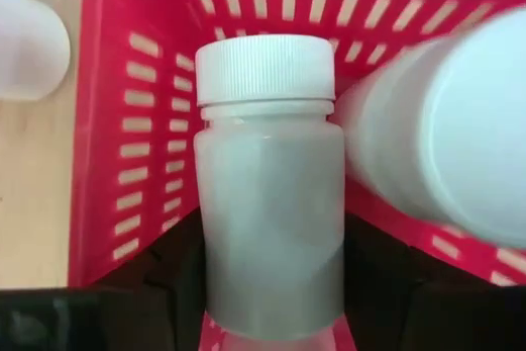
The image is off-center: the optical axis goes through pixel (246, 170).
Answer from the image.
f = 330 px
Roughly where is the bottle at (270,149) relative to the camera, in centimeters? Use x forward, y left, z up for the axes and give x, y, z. (7.2, -0.6, 0.4)
